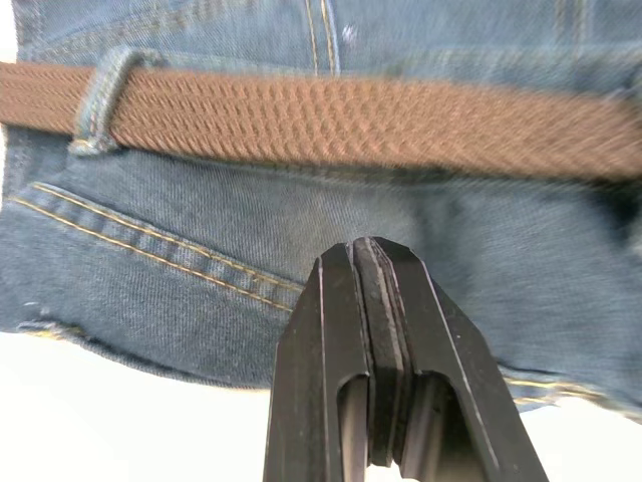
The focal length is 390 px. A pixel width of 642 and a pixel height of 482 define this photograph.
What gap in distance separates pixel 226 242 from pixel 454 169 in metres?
0.061

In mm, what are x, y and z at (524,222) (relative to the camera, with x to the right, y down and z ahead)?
(46, -4, 89)

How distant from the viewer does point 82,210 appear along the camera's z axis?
0.354 ft

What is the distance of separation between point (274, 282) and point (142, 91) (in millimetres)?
69

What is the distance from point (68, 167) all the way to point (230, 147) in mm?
52

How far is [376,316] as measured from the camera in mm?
63

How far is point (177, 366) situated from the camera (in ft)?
0.324

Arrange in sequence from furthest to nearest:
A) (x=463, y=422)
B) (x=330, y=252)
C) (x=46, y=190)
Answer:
(x=46, y=190), (x=330, y=252), (x=463, y=422)

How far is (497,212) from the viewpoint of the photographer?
91mm

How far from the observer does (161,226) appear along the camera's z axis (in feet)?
0.349

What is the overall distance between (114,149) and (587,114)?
0.123 m

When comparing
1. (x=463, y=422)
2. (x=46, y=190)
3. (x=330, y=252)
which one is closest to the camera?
(x=463, y=422)

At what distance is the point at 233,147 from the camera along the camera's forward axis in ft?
0.343

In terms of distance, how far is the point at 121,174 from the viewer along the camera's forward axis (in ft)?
0.366

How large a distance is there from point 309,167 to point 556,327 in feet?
0.231

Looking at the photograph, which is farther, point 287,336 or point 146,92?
point 146,92

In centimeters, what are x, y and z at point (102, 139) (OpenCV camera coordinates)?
(-6.3, -2.8, 11.2)

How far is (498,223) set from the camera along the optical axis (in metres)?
0.091

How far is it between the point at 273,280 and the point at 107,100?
0.072 m

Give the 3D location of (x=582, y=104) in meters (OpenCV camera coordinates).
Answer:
(0.057, -0.029, 0.086)

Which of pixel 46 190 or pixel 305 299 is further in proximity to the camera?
pixel 46 190

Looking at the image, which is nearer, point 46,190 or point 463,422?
point 463,422

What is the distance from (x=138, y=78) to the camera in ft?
0.382
